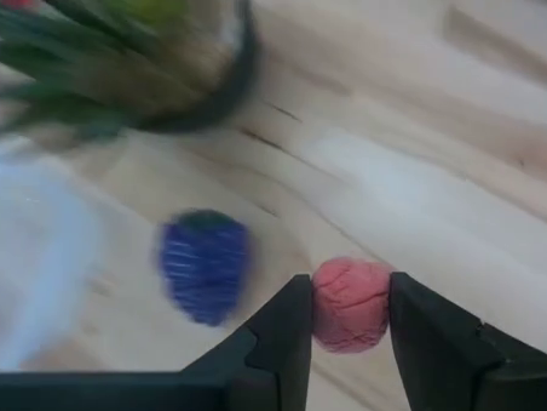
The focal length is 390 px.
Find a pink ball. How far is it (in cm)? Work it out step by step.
Location: (350, 279)
Edges: (351, 258), (351, 352)
Apparent size = 352 - 258 = 94 px
Real size ≈ 2.4 cm
Depth = focal length · real size / apparent size = 390 · 2.4 / 94 = 10.0 cm
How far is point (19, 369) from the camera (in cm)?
26.0
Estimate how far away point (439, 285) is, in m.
0.21
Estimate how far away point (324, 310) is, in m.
0.10
